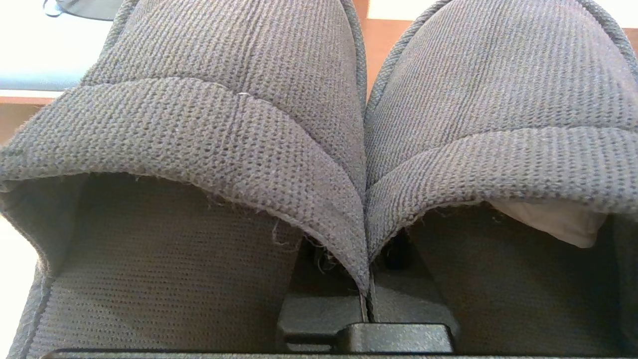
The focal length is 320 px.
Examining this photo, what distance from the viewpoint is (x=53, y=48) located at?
0.64 m

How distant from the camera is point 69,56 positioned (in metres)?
0.65
